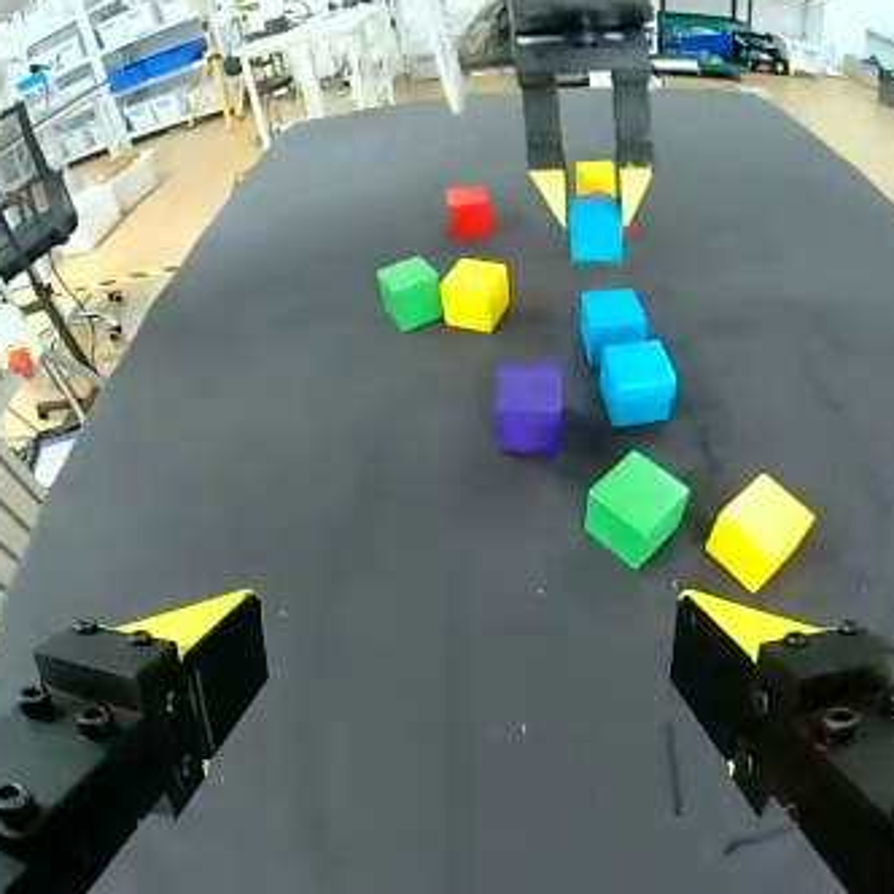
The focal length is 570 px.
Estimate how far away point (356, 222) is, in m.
0.458
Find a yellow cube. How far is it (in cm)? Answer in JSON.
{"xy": [760, 529], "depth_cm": 19.6}
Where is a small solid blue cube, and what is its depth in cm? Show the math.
Location: (636, 381)
Endpoints: (633, 342), (644, 424)
Size in the image = sqrt((644 - 633)^2 + (424 - 342)^2) = 83 px
Actual size: about 4.1 cm
Distance = focal length * actual size / size in the image = 570 * 4.1 / 83 = 28.2 cm
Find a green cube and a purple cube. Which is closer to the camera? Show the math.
Green cube: pixel (636, 507), depth: about 21.1 cm
Purple cube: pixel (529, 391), depth: about 25.8 cm
Depths: 21.1 < 25.8
Closer to the camera: green cube
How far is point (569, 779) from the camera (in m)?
0.167
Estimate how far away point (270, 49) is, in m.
1.790
